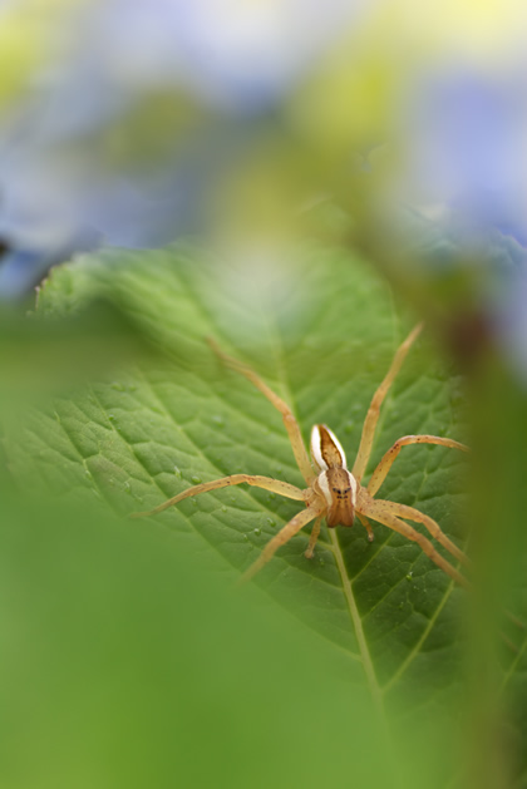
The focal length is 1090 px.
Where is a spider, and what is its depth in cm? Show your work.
Pixel: (336, 478)
Edges: (133, 513), (467, 558)
Size in pixels = √((467 − 133)² + (558 − 513)²) = 337 px
Real size ≈ 3.6 cm
Depth = focal length × real size / size in pixels = 1090 × 3.6 / 337 = 11.6 cm
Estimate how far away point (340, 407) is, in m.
0.124
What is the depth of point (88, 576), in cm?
5.7
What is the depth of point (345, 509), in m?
0.114
